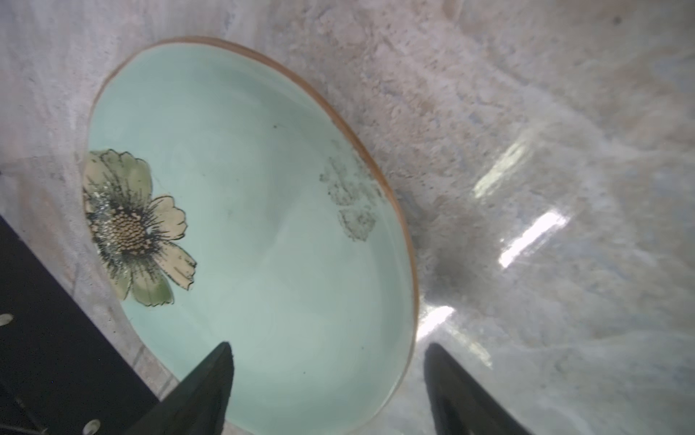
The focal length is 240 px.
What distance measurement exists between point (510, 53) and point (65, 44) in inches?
9.32

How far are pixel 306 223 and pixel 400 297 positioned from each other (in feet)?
0.161

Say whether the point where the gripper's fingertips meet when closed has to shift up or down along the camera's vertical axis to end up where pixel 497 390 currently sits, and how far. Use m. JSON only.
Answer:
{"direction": "down", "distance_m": 0.023}

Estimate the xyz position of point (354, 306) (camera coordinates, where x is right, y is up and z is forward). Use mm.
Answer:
(12, -37, 109)

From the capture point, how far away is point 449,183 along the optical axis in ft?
0.309

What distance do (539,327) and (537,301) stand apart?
1.1 centimetres

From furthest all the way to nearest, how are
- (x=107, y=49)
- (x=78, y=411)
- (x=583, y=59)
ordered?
(x=78, y=411)
(x=107, y=49)
(x=583, y=59)

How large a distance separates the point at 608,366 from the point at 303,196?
5.24 inches

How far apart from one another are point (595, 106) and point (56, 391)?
1.035 feet

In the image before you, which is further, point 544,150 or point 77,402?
point 77,402

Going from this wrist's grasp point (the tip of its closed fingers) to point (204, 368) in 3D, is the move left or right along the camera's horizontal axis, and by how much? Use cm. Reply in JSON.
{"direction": "left", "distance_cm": 3.9}

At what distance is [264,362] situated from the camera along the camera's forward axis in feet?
0.483

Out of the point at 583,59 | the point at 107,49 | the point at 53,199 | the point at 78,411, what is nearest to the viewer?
the point at 583,59

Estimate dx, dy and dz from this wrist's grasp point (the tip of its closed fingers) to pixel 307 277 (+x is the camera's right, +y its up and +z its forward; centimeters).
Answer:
(-1.0, 2.3, 2.6)

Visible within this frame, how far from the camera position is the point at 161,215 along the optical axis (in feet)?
0.480

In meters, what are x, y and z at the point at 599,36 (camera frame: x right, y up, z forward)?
(0.078, 0.048, 0.070)

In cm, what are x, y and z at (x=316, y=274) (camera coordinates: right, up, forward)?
(-0.6, -2.6, 11.7)

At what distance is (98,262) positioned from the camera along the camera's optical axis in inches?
8.22

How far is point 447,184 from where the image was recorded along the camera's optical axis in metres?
0.095

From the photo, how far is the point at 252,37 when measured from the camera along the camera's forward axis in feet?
0.346

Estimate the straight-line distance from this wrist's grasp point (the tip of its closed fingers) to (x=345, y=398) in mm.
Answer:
42

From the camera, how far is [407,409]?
0.133 m

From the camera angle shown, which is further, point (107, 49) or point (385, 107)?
point (107, 49)

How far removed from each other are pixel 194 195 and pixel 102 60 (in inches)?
3.79

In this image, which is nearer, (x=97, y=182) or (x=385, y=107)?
(x=385, y=107)

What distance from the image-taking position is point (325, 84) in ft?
0.327

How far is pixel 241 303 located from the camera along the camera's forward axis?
0.146 m
